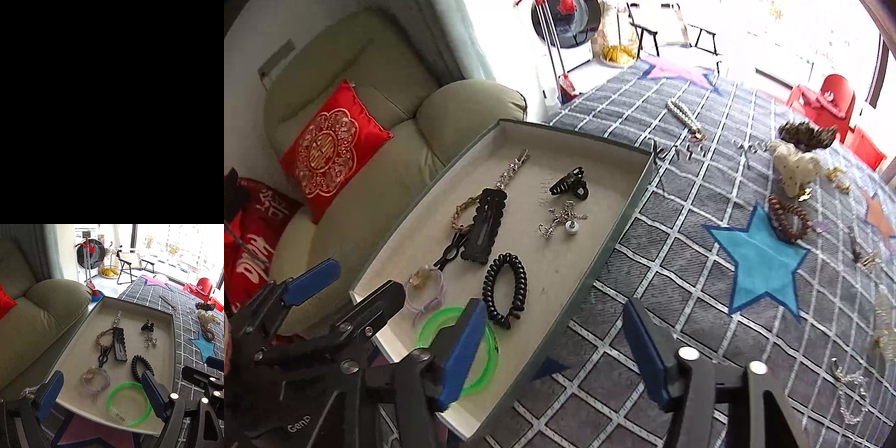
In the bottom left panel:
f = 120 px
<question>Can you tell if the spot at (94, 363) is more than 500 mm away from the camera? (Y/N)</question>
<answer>N</answer>
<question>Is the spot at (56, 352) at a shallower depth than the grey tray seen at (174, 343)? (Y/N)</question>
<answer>N</answer>
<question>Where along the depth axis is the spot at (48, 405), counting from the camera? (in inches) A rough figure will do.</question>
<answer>3 in</answer>
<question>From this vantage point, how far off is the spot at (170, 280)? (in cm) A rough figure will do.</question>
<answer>178 cm</answer>
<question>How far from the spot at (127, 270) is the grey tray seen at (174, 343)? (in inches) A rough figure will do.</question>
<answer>57 in</answer>
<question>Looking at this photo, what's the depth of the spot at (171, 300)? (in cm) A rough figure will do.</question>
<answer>43 cm</answer>
